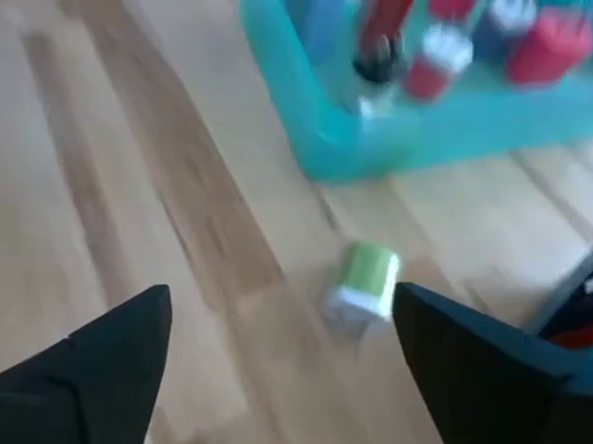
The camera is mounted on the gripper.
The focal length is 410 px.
[request] I'm the arm. In my wrist camera, how far is the translucent green tray at pixel (493, 118) above or below where I'm pointing in m? Return JSON. Use signs: + is up.
[reply] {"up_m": 0.03}
[request] How far is it, along the gripper's heading, from the fingertips to the translucent green tray at pixel (493, 118) in m? Return JSON.
[reply] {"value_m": 0.15}
[request] Does reaching the translucent green tray at pixel (493, 118) mean moving the hand left or right? Return JSON.
[reply] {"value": "right"}
